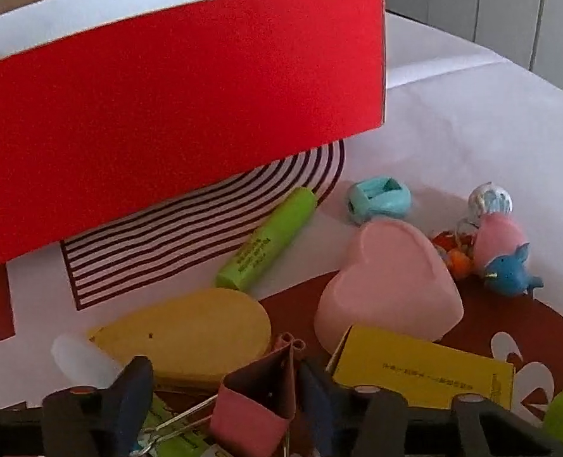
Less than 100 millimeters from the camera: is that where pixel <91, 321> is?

nope

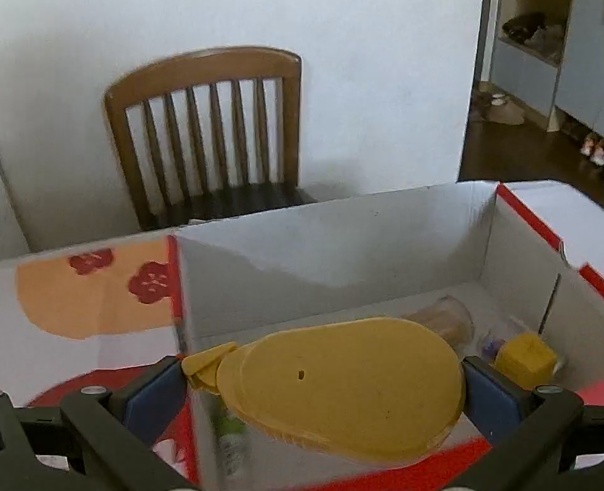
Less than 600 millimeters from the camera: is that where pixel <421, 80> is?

nope

